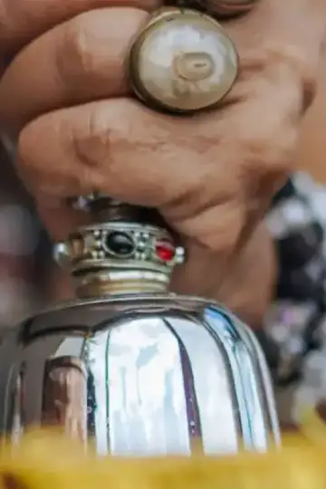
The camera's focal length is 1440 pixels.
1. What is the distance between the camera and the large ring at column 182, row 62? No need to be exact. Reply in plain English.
The camera sees the large ring at column 182, row 62 at a depth of 30 cm.
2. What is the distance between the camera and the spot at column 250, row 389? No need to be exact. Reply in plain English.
The camera sees the spot at column 250, row 389 at a depth of 30 cm.
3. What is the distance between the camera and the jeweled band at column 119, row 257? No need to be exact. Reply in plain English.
The camera sees the jeweled band at column 119, row 257 at a depth of 30 cm.
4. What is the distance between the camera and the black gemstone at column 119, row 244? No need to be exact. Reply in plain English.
The camera sees the black gemstone at column 119, row 244 at a depth of 30 cm.
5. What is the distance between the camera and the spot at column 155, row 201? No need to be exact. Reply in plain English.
The camera sees the spot at column 155, row 201 at a depth of 31 cm.
